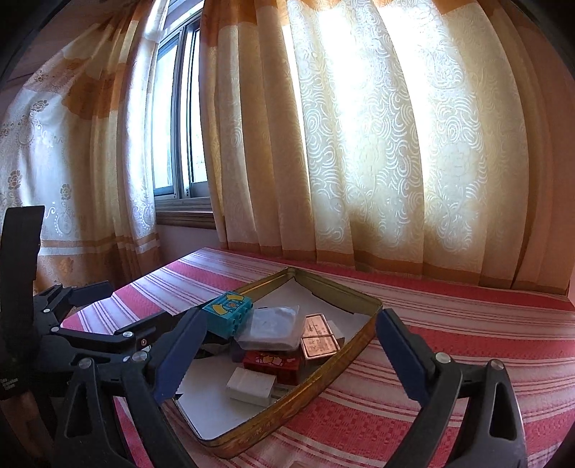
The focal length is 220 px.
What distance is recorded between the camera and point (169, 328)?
14.2 cm

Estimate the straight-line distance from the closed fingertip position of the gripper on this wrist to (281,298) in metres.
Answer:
0.259

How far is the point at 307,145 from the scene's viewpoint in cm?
42.7

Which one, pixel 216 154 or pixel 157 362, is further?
pixel 216 154

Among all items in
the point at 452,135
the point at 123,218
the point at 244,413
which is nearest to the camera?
the point at 244,413

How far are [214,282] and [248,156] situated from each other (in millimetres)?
308

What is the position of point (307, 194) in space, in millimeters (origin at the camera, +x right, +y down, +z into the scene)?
(38, -119, 482)

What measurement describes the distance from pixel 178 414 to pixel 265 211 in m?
0.472

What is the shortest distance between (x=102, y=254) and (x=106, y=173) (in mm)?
416

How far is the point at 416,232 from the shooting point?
15.72 inches

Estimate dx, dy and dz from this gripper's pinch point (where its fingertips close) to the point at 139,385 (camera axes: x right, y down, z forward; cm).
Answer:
(-5.1, 0.9, -8.0)

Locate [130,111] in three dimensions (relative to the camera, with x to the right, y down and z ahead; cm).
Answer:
(-66.9, -57.4, 60.8)

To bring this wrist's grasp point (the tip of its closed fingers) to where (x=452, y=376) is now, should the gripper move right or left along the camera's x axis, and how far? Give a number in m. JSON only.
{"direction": "right", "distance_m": 0.056}

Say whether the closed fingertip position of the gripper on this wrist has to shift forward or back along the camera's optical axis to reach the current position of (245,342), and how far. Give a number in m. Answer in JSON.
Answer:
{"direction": "forward", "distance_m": 0.108}

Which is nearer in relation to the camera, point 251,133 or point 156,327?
point 156,327

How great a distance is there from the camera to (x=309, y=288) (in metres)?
0.399

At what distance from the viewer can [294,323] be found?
0.244m

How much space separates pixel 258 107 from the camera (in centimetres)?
44.3

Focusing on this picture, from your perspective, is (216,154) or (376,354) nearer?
(376,354)

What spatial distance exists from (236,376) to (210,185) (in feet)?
1.789

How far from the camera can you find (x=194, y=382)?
214mm

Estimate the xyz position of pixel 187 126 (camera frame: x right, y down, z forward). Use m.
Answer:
(-0.456, -0.542, 0.799)

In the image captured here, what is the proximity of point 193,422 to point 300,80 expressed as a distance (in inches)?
23.20

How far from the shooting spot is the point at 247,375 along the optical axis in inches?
8.23

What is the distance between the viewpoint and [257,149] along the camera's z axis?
0.488 meters

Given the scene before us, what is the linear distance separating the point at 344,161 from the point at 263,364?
43.2 centimetres

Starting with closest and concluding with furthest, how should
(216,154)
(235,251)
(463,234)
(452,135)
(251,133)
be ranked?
(452,135) < (463,234) < (251,133) < (216,154) < (235,251)
